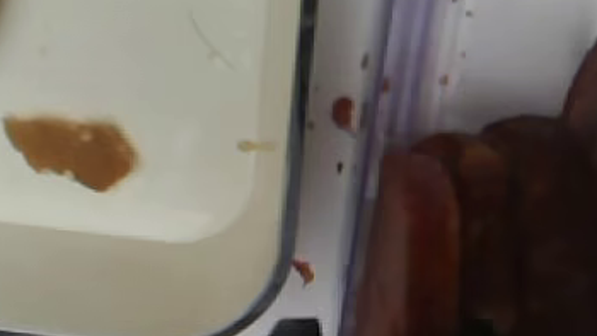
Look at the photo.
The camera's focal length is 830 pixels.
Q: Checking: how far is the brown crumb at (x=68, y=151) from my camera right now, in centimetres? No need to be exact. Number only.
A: 17
